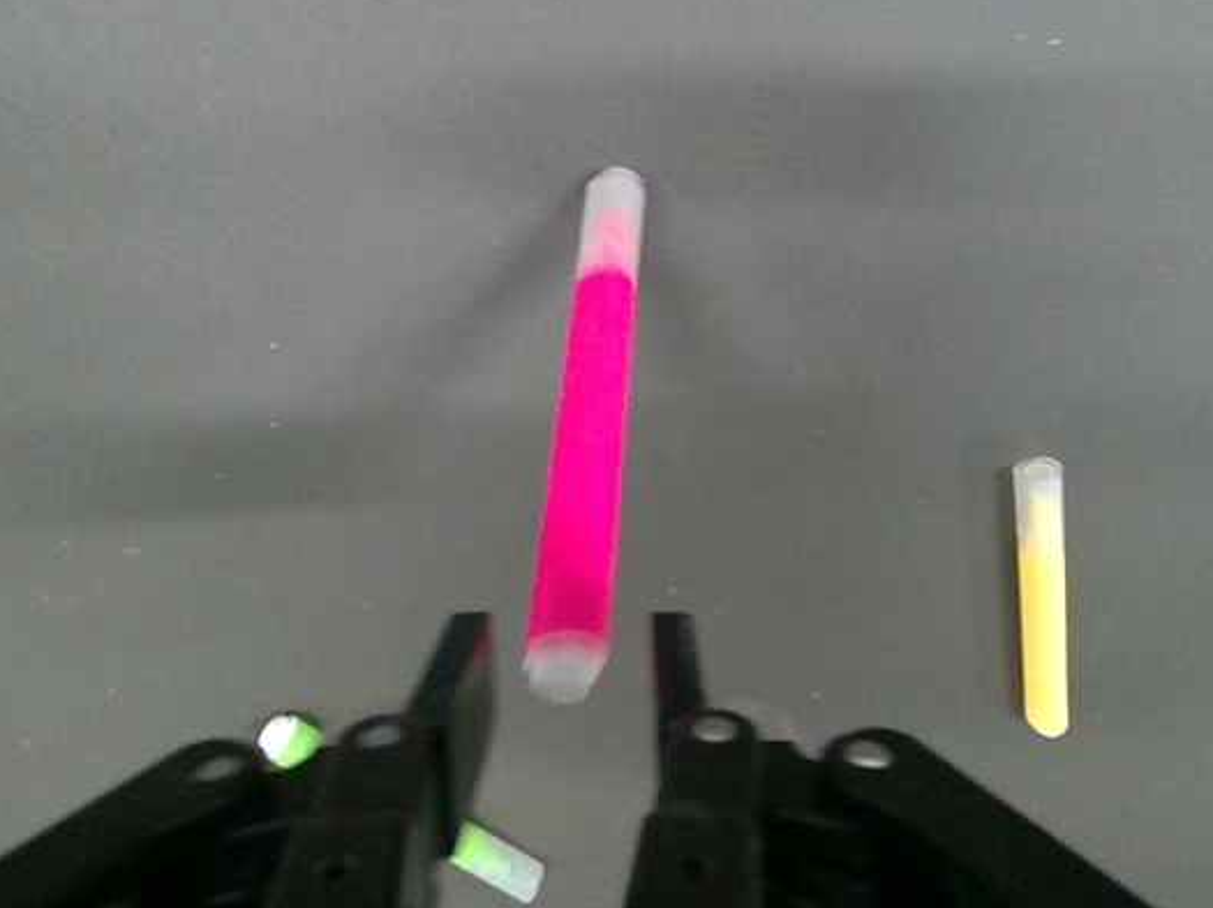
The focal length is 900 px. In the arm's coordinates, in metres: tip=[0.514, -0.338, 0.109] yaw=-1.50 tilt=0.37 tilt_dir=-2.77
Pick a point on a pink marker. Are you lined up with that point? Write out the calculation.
Pink marker: at (567, 645)
Spot straight below the gripper: (546, 400)
Gap right in the picture ≈ 0.000 m
Gap up in the picture ≈ 0.027 m, after correcting for the viewing angle (in raw pixels, the point is below the landing spot)
Picture right, in the arm's axes = (cos(yaw), sin(yaw)) = (cos(-1.50), sin(-1.50)) = (0.071, -0.997)
Picture up, in the arm's axes = (-sin(yaw), cos(yaw)) = (0.997, 0.071)
Move = gap right × picture right + gap up × picture up = 0.000 × (0.071, -0.997) + 0.027 × (0.997, 0.071) = (0.027, 0.002) m
Goal = tip + move = (0.514, -0.338) + (0.027, 0.002) = (0.541, -0.336) m
Distance to move = √(0.027² + 0.002²) = 0.027 m
Lined up (within 0.02 m)? 0.027 ≥ 0.02, so no
